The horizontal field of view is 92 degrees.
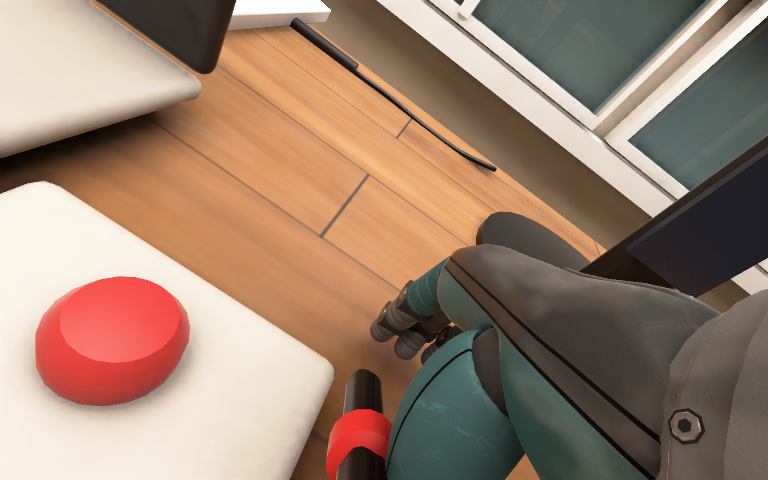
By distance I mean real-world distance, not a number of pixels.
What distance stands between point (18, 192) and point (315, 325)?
13.9 centimetres

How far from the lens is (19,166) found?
18.0cm

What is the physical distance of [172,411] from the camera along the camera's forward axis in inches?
4.81

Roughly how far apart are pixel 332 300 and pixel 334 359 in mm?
39

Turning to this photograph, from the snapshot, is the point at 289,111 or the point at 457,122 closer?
the point at 289,111

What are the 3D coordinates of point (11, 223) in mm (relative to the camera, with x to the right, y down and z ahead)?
(-132, -6, 133)

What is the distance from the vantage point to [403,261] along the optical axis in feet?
0.981

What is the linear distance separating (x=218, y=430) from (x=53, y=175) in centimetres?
15.8

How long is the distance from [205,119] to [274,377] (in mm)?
217

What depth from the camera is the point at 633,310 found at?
0.205ft

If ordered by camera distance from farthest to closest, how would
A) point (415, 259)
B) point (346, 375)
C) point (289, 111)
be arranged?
1. point (289, 111)
2. point (415, 259)
3. point (346, 375)

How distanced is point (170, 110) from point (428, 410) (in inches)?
10.88

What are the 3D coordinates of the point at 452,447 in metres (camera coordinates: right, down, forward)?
(0.015, 0.045, 0.082)

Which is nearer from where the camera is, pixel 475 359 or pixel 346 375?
pixel 475 359

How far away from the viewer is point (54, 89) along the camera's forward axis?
0.176 meters

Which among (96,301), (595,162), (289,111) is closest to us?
(96,301)

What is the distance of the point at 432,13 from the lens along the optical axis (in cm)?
91.7

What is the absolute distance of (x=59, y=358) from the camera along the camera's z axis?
0.335 ft

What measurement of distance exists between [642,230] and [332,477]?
37.6 centimetres

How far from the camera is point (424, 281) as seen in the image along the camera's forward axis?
0.521ft

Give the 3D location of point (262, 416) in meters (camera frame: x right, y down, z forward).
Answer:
(-0.044, 0.064, 0.136)

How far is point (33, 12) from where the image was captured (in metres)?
0.203

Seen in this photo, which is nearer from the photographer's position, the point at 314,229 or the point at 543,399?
the point at 543,399
